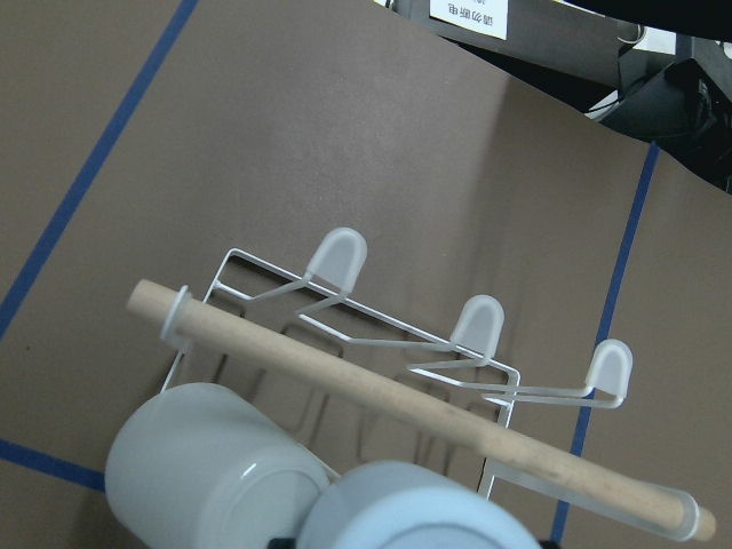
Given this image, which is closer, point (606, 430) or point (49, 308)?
point (49, 308)

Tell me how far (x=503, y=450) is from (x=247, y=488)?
0.10 metres

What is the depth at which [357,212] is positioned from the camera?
0.39 metres

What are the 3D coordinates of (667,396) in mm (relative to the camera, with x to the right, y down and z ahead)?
(249, 102, 438)

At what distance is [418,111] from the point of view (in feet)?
1.39

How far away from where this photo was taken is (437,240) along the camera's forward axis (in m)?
0.41

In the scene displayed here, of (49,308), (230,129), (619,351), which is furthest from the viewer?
(230,129)

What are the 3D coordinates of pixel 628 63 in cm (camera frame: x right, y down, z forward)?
(30.1, -24.2, 60.9)

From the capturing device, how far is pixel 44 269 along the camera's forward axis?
32.7cm

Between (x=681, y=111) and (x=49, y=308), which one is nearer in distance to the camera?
(x=49, y=308)

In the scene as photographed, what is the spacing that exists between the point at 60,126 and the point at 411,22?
279 millimetres

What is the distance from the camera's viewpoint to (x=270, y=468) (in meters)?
0.19

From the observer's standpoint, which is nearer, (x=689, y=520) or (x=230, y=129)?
(x=689, y=520)

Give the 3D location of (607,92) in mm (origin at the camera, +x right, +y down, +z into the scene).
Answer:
(246, -185, 541)

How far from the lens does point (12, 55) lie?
0.35 m

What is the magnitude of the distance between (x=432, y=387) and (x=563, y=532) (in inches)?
5.73

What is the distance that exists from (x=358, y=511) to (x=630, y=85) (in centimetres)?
61.4

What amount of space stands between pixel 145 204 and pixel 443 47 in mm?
271

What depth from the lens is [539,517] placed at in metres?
0.39

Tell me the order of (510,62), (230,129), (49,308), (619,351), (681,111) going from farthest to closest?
(681,111), (510,62), (230,129), (49,308), (619,351)

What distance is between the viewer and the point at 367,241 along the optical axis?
391 mm

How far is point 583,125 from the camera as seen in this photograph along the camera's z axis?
46.8cm

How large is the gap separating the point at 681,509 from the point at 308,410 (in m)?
0.22
